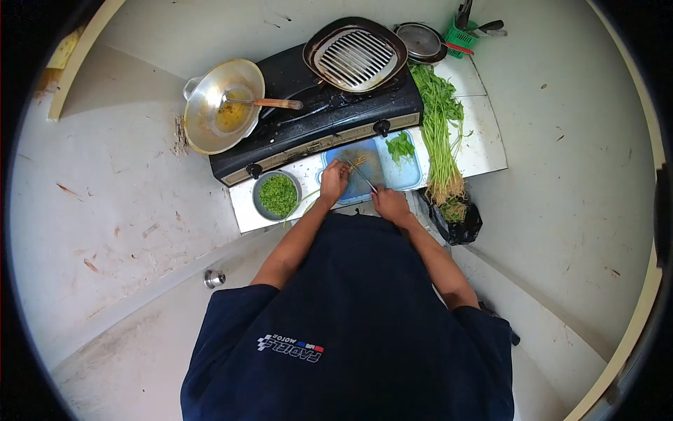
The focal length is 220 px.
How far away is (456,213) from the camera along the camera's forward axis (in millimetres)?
1095

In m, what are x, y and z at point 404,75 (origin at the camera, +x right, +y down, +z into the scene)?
(0.191, -0.436, 0.533)

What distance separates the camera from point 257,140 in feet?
1.949

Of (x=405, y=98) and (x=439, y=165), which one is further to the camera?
(x=439, y=165)

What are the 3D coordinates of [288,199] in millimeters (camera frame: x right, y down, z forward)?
(-175, -64, 701)

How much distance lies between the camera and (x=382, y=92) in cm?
54.6

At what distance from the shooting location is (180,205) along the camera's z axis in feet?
1.610

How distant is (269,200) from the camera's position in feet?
2.336

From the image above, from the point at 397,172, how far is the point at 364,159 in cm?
12.1

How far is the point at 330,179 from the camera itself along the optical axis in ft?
1.988

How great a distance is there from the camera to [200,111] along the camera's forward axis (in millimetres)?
531

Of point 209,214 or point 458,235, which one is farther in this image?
point 458,235

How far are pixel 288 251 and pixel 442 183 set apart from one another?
1.736 feet

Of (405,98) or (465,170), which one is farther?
(465,170)

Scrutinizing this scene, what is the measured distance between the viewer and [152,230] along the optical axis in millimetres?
375

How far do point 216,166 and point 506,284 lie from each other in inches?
49.56

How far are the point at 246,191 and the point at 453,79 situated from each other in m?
0.915

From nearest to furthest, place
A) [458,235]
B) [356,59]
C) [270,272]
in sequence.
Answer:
[270,272], [356,59], [458,235]

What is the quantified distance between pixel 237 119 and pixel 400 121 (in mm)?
512

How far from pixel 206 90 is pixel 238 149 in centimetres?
24.6

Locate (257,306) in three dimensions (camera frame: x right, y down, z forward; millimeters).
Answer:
(-123, 128, 278)

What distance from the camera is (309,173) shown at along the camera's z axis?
28.63 inches

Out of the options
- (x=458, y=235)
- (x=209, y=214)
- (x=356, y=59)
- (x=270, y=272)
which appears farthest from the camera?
(x=458, y=235)
